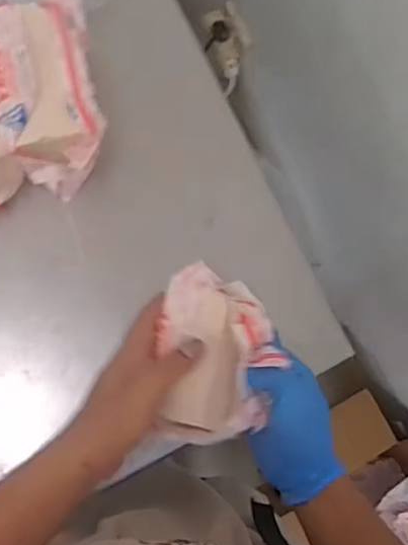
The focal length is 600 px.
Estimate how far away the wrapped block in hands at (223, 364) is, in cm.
52.4
